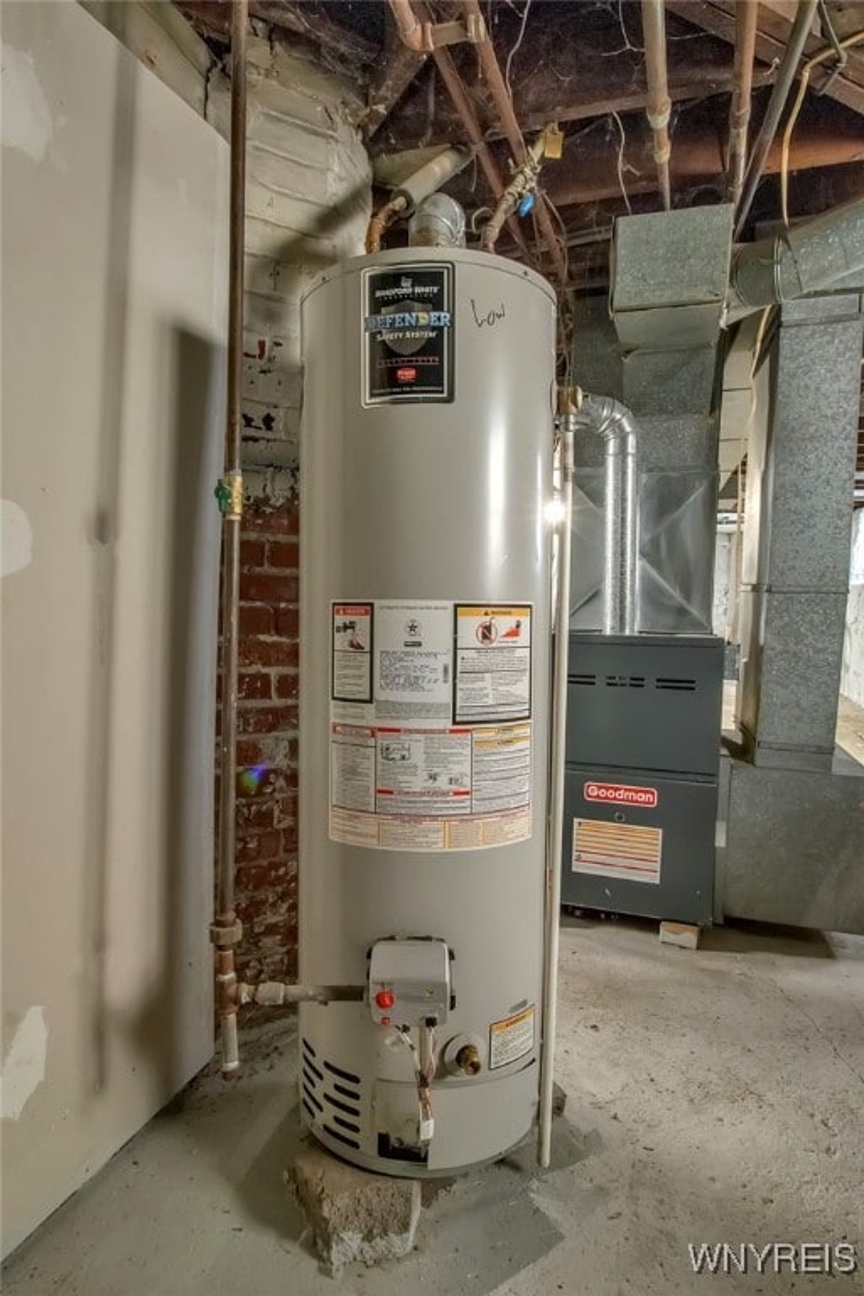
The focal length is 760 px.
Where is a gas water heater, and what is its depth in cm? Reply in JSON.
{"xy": [427, 706], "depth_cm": 110.3}
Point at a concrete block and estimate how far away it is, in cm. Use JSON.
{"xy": [355, 1209], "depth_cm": 110.5}
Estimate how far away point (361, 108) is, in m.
1.564
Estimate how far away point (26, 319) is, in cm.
104.4
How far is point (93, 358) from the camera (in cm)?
113.8
